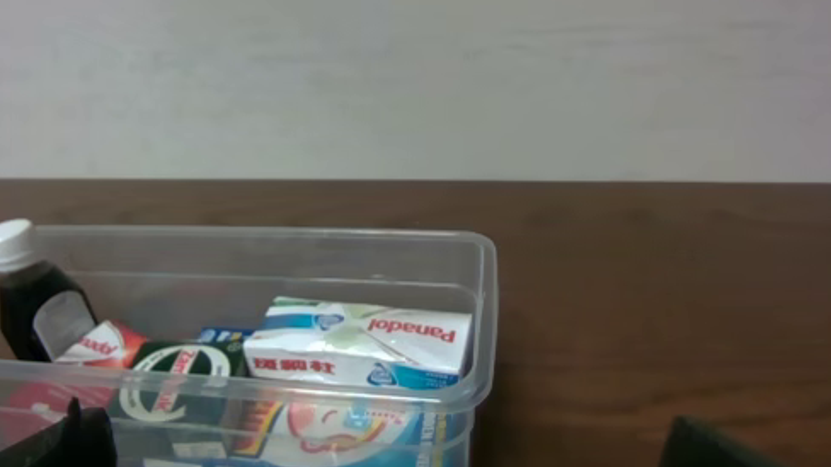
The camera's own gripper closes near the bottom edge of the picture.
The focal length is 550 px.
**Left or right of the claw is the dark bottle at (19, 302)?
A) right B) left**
B) left

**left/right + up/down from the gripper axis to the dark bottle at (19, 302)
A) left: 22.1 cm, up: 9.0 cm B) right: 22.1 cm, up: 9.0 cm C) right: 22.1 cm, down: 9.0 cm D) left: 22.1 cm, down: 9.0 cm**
D) left: 22.1 cm, down: 9.0 cm

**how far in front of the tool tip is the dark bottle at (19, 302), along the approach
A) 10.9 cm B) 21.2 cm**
B) 21.2 cm

